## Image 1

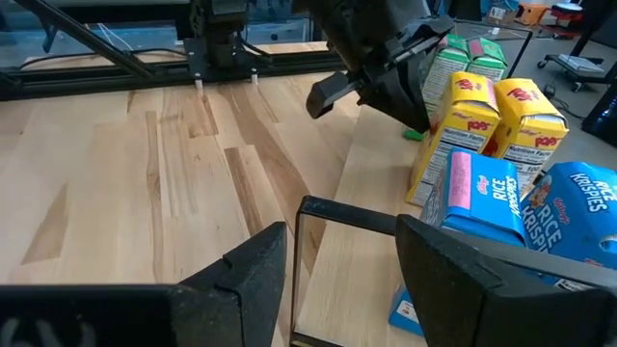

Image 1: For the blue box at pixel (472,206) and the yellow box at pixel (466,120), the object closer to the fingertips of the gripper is the blue box.
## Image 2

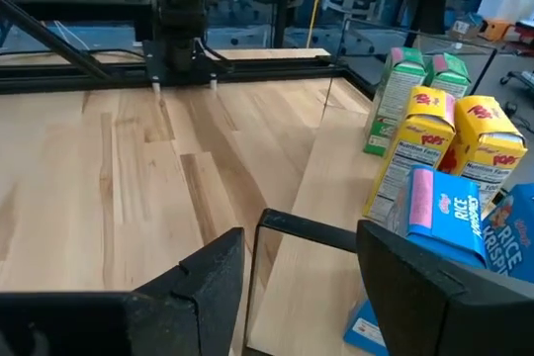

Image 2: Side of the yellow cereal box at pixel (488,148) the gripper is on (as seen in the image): left
